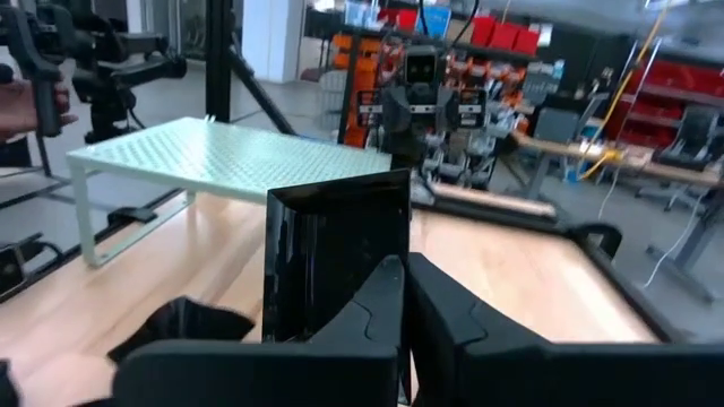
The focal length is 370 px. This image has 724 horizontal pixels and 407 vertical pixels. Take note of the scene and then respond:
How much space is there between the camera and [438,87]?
51.9cm

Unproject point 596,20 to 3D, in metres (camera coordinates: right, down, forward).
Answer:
(2.523, -2.001, 3.894)

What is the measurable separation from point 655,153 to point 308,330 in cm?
271.9

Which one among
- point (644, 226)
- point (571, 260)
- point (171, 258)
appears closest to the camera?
point (171, 258)

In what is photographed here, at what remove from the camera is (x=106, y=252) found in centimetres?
43.5

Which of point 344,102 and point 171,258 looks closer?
point 171,258

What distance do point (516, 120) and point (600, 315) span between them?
1885 mm

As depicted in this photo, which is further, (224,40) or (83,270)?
(224,40)

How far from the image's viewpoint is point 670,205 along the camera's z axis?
3.698 m

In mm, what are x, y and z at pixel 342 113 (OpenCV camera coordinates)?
(-152, -653, 2585)

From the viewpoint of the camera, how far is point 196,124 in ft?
1.720

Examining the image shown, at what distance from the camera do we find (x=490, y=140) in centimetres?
211.9

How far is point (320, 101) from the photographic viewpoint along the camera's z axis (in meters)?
2.715

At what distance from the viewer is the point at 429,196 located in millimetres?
732

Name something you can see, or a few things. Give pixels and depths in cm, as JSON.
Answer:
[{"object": "small square black plate", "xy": [337, 254], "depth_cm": 12.7}]

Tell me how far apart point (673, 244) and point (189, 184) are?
3.713 m

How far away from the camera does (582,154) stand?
6.664 feet

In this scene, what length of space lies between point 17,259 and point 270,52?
4977 millimetres
